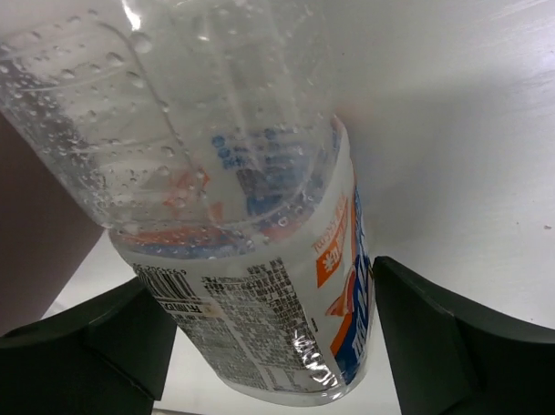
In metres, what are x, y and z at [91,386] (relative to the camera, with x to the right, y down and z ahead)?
(-0.038, 0.037, 0.074)

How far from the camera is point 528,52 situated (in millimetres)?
89

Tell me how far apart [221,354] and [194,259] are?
4.2 cm

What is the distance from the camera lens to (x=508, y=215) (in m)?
0.12

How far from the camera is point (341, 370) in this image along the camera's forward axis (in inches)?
4.32

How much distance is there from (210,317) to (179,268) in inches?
0.75

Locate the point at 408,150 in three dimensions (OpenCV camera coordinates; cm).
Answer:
(4.3, -1.9, 11.6)

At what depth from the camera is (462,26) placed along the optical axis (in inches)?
3.53

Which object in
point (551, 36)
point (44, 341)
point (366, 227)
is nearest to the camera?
point (44, 341)

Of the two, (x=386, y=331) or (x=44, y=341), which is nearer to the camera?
(x=44, y=341)

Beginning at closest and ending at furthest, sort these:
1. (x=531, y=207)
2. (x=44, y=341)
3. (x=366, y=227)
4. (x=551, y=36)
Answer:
(x=44, y=341) < (x=551, y=36) < (x=531, y=207) < (x=366, y=227)

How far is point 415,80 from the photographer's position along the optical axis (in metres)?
0.10

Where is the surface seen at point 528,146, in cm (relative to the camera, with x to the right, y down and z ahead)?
(7.5, -1.8, 10.5)

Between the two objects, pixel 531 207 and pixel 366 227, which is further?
pixel 366 227

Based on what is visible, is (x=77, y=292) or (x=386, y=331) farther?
(x=77, y=292)

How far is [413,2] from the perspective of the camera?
0.09 m

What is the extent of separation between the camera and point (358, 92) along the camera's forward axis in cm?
10.8

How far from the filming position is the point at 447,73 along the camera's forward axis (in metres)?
0.10

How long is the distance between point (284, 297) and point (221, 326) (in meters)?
0.02

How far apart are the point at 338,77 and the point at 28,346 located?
0.322 ft

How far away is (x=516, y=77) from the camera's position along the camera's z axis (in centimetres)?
9.4

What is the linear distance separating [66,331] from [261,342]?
0.05 meters

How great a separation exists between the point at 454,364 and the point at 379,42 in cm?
8.2
